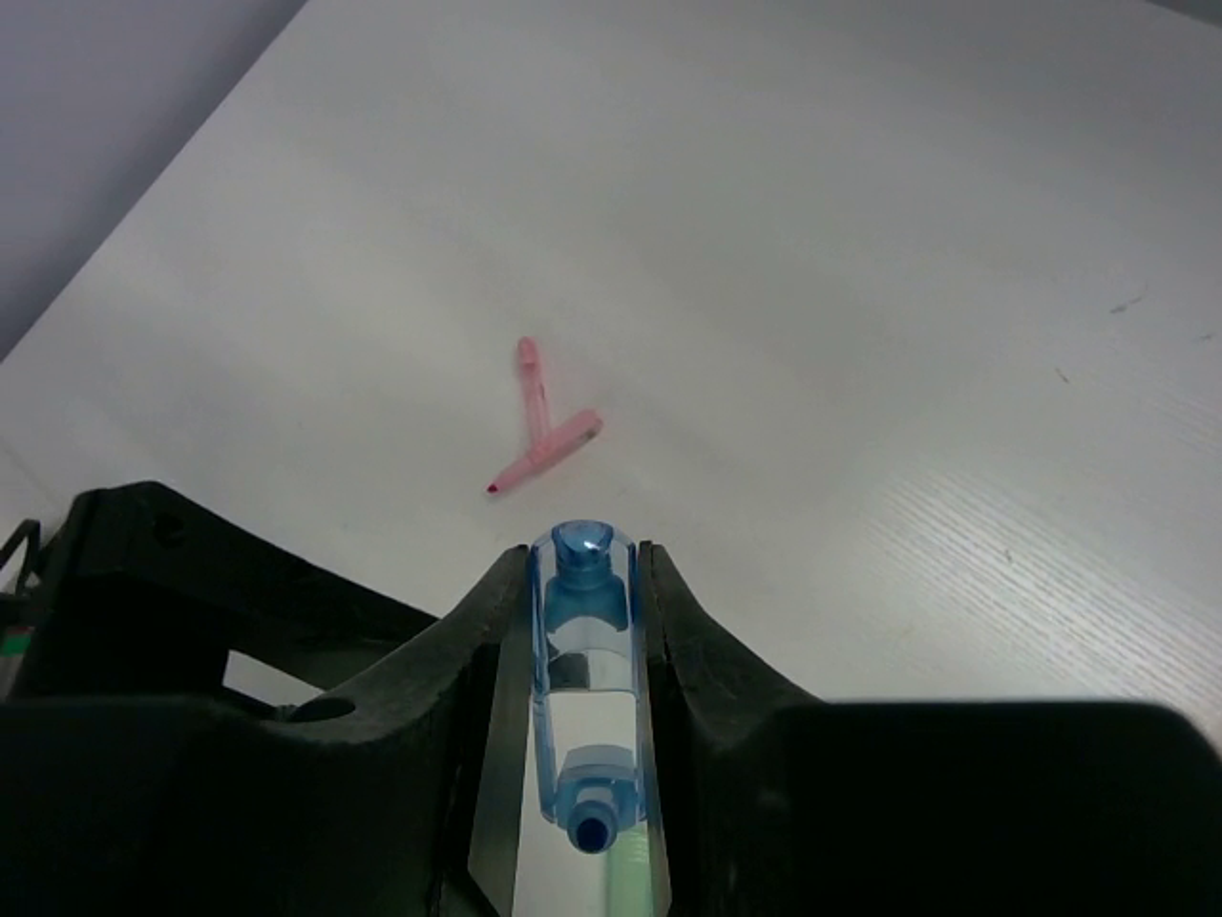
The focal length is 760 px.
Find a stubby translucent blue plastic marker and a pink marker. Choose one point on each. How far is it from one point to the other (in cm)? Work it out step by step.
Stubby translucent blue plastic marker: pixel (583, 564), depth ≈ 13.5 cm
Pink marker: pixel (583, 425), depth ≈ 44.9 cm
Difference across the image ≈ 4.3 cm
Depth difference = 44.9 - 13.5 = 31.4 cm
Straight-line distance = √(difference across the image² + depth difference²) = √(4.3² + 31.4²) = 31.7 cm
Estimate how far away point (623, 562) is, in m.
0.14
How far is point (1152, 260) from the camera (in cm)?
41.8
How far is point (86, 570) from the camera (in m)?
0.15
